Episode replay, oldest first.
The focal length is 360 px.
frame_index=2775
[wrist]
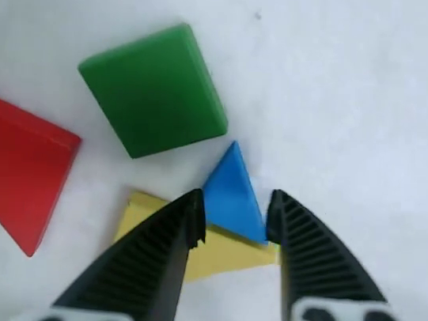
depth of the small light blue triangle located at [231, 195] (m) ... 0.13
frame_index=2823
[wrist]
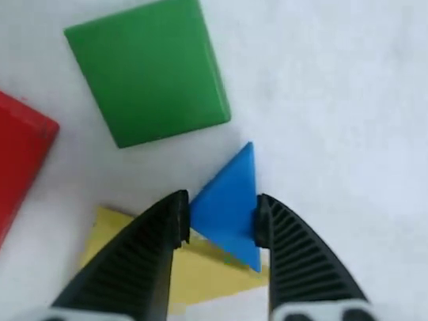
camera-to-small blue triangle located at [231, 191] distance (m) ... 0.12
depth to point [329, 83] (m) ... 0.10
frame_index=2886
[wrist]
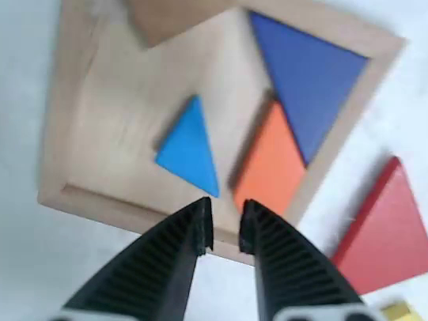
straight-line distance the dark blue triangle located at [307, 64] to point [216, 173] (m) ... 0.06
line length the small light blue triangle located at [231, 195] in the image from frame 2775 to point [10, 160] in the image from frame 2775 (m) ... 0.08
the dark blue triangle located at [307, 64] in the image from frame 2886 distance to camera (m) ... 0.13
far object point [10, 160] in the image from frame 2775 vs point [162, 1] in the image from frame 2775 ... point [10, 160] in the image from frame 2775
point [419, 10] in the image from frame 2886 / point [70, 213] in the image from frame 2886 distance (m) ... 0.17
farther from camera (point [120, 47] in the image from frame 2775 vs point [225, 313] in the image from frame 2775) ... point [225, 313] in the image from frame 2775
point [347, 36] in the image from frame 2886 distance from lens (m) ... 0.13
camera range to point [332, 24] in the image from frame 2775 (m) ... 0.10
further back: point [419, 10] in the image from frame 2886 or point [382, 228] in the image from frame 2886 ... point [382, 228] in the image from frame 2886
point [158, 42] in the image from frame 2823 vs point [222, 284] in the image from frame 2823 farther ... point [222, 284] in the image from frame 2823
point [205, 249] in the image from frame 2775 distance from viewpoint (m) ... 0.15
